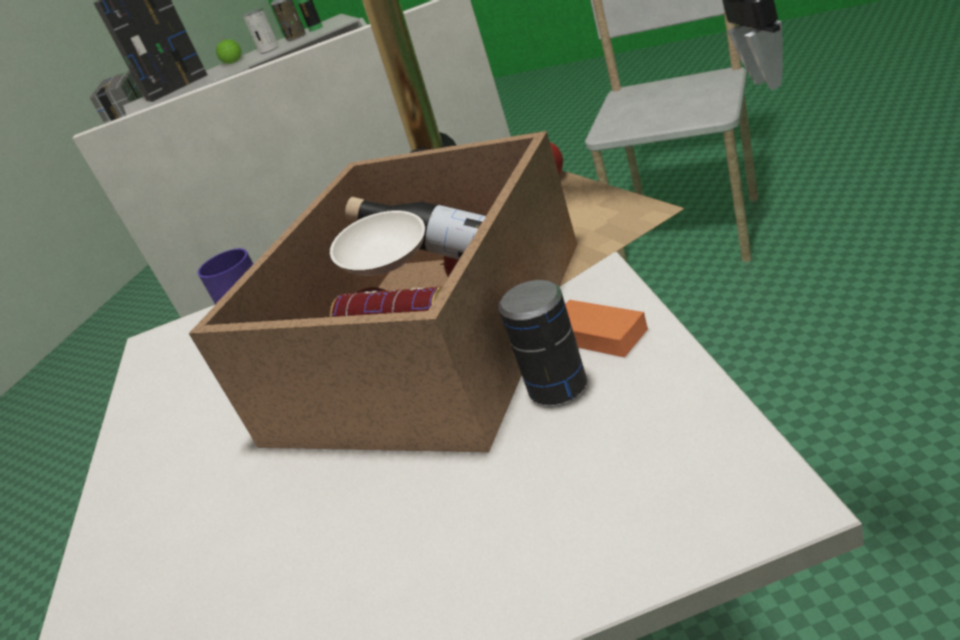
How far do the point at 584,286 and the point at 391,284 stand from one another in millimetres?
304

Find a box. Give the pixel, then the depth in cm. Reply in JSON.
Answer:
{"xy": [606, 327], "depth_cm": 90.0}

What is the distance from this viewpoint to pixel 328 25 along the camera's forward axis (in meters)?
2.593

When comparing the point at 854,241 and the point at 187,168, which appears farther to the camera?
the point at 854,241

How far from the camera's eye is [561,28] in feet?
14.681

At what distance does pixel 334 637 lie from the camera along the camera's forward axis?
2.281 ft

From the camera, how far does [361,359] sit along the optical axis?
2.639 ft

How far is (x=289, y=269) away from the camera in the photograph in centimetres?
100.6

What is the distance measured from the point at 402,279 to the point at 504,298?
388 millimetres

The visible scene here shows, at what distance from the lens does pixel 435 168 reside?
1106mm

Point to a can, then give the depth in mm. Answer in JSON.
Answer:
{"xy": [543, 342], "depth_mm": 807}

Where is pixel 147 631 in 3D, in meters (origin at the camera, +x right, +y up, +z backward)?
(-0.314, -0.294, -0.767)

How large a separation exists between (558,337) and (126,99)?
226.0 cm

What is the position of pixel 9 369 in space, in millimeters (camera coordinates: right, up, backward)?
(-1905, -200, -3292)

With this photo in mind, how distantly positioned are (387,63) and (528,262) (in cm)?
36.8

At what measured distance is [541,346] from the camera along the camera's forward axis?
2.655 ft

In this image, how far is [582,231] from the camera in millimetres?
1149

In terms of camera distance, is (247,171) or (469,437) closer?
(469,437)

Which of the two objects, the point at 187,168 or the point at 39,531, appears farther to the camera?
the point at 39,531
